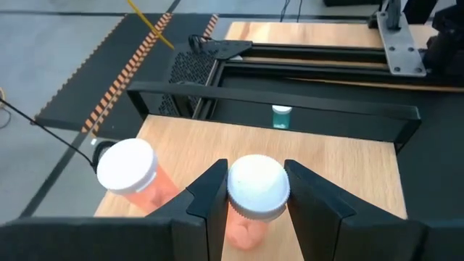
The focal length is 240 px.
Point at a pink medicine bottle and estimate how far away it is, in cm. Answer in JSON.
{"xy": [133, 176], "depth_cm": 10.4}
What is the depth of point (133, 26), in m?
2.224
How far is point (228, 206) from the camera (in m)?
0.095
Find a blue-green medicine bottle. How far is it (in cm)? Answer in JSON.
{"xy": [280, 117], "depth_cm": 32.9}
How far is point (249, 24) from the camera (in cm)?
53.9
